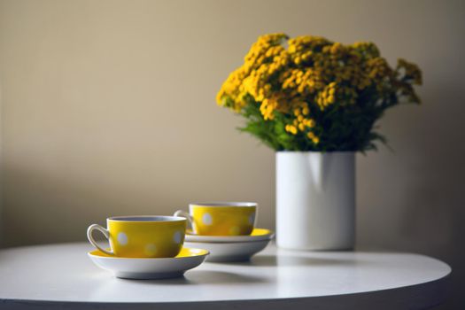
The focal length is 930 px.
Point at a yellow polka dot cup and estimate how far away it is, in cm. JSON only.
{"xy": [142, 236], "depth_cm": 111.4}
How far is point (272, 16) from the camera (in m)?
1.694
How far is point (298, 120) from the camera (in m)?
1.401
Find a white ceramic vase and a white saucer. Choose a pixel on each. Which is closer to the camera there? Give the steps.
White ceramic vase: pixel (315, 200), depth ≈ 144.0 cm
White saucer: pixel (150, 264), depth ≈ 109.7 cm
Depths: 109.7 < 144.0
Closer: white saucer
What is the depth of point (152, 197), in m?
1.687
